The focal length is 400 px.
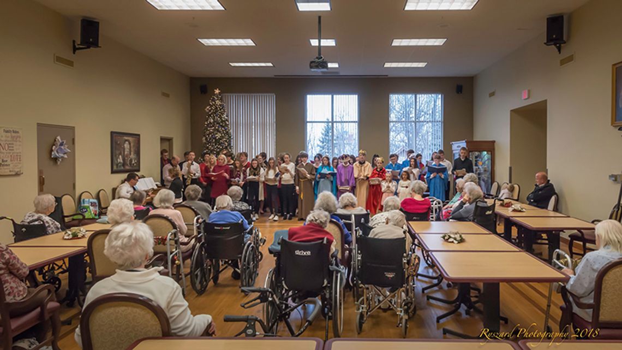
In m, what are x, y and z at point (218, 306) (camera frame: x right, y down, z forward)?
(-1.02, 1.45, 4.39)

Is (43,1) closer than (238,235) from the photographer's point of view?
No

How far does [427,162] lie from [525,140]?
2.85 meters

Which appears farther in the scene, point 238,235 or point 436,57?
point 436,57

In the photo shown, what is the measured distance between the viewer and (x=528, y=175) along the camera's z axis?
10.4m

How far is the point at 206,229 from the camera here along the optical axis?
4621 millimetres

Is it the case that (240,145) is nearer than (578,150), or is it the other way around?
(578,150)

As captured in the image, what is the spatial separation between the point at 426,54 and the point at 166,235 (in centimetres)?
837

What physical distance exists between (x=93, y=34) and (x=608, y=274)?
334 inches

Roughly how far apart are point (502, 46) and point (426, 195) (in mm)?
4113

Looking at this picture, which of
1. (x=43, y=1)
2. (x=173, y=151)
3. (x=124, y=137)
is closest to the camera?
(x=43, y=1)

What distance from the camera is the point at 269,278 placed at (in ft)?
11.3

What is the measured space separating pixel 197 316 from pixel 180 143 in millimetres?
11450

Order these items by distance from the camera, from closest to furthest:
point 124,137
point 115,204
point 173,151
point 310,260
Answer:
1. point 310,260
2. point 115,204
3. point 124,137
4. point 173,151

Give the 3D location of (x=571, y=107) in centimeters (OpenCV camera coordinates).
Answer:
(488, -127, 745)

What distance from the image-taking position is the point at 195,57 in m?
10.6

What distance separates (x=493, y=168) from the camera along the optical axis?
444 inches

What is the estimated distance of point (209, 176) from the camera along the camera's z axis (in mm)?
9773

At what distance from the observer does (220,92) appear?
1345 centimetres

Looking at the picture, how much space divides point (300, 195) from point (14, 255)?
7.49 m

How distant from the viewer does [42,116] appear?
692cm

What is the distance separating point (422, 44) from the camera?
937cm

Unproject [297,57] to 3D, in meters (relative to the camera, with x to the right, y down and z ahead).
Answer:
(-0.37, -3.15, 10.61)
